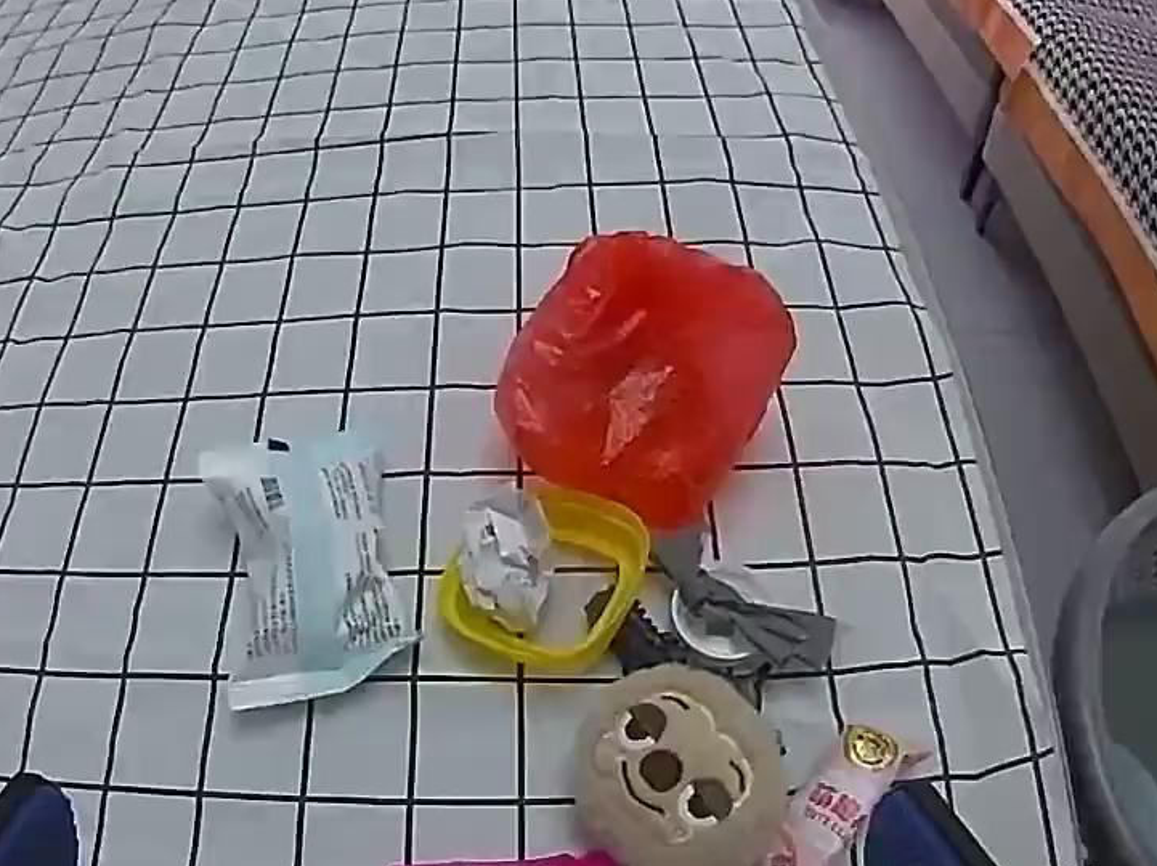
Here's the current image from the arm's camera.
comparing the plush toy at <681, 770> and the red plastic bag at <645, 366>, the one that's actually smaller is the plush toy.
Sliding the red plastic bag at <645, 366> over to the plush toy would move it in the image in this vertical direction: down.
